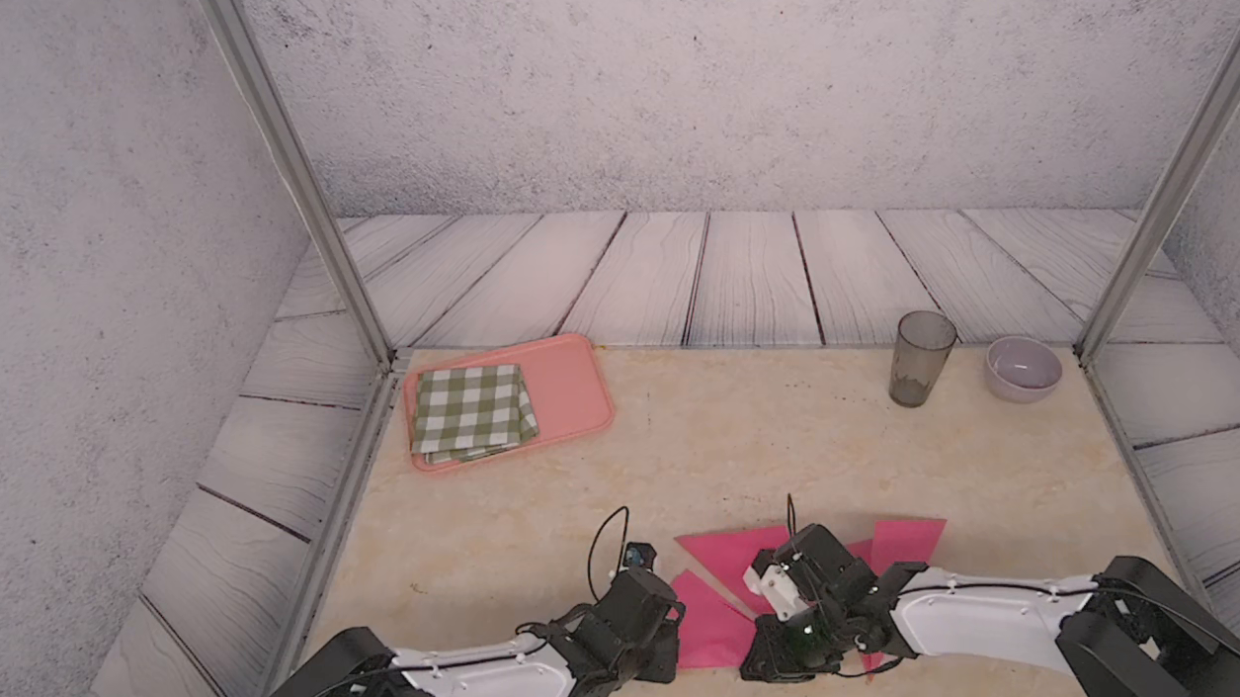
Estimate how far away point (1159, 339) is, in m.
1.100
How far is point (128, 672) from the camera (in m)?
0.717
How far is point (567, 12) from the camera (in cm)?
88.2
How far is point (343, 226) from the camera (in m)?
1.094
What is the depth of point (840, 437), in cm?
112.9
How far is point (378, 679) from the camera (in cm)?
49.4
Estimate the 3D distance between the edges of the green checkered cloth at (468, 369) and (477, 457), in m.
0.167
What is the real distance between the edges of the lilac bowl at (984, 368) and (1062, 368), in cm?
11.8
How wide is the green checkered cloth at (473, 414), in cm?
18.3
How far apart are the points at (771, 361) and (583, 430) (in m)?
0.332
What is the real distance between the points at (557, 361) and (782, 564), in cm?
61.4
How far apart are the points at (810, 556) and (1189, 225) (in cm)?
75.3
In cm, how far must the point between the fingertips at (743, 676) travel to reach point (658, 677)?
11.3
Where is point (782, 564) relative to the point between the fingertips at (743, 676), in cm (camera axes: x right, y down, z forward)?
3.1, -15.6, -11.6
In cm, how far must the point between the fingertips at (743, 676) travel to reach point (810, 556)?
22.8
